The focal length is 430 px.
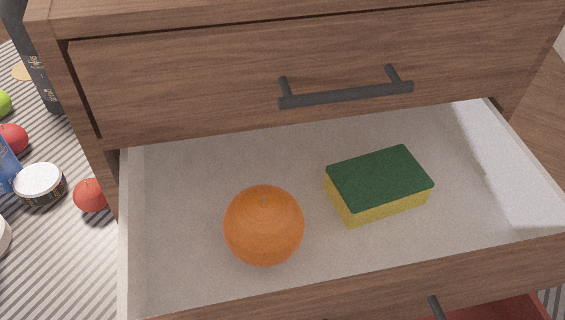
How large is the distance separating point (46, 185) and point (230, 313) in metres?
0.619

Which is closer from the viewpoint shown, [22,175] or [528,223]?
[528,223]

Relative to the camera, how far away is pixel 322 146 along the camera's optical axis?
0.561 m

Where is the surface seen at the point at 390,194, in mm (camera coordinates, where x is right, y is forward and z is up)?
(116, 466, -37)

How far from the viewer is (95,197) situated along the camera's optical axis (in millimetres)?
758

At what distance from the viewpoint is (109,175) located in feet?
1.426

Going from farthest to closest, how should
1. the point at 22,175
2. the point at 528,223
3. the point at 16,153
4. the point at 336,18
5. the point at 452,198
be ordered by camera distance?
the point at 16,153 → the point at 22,175 → the point at 452,198 → the point at 528,223 → the point at 336,18

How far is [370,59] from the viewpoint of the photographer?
384mm

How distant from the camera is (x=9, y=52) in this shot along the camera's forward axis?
1.103 metres

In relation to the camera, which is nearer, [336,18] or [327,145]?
[336,18]

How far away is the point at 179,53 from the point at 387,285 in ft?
0.789

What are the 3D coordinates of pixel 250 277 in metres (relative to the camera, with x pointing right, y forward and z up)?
(-0.032, 0.439, -0.118)

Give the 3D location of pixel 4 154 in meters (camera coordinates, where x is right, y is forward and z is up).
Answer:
(-0.493, 0.768, 0.010)

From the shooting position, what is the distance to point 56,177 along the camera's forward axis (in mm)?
800

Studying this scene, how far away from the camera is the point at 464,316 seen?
0.543 m

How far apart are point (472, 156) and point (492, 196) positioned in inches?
2.18

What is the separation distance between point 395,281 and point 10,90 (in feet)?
3.339

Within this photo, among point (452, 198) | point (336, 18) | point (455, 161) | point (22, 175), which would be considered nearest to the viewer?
point (336, 18)

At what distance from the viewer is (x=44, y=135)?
91.7 centimetres

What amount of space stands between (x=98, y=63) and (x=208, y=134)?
126mm

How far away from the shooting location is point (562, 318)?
0.690 metres

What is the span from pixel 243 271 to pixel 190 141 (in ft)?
0.649
